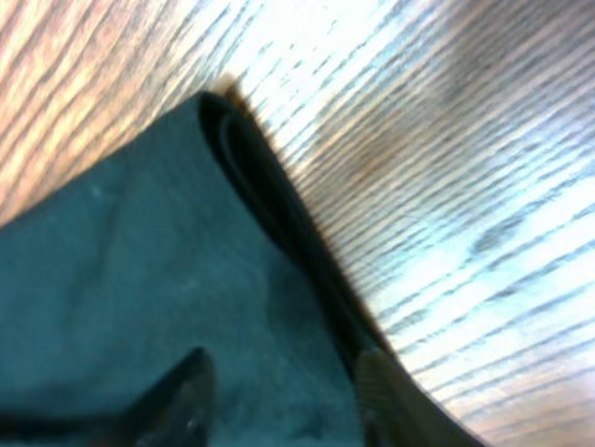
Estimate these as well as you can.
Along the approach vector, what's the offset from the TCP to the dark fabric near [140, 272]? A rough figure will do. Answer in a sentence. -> In the pointing direction, the distance still to close between the jaws and the dark fabric is 62 millimeters.
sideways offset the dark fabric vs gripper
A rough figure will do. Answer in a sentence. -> To line the gripper up with the dark fabric, it needs to move 56 millimeters left.
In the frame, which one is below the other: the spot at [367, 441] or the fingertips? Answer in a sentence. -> In the frame, the spot at [367, 441] is below the fingertips.
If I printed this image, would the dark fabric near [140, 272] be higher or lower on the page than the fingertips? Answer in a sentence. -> The dark fabric near [140, 272] is higher in the image.
